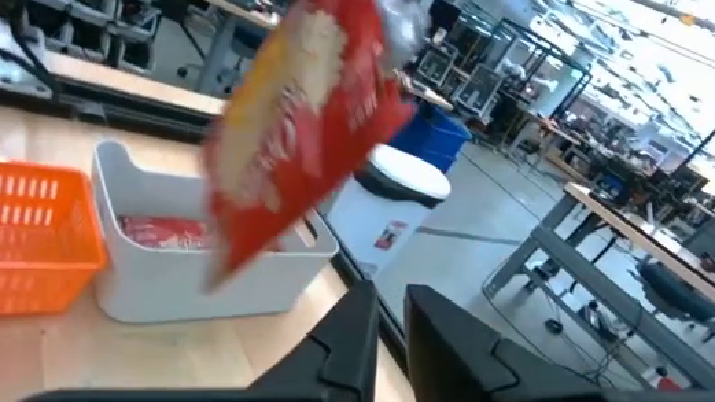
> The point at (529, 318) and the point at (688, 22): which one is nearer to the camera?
The point at (529, 318)
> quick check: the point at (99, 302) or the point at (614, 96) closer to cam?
The point at (99, 302)
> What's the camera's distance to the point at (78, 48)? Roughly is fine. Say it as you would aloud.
One hundred seventy-seven centimetres
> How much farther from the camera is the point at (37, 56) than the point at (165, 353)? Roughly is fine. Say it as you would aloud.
Twenty centimetres
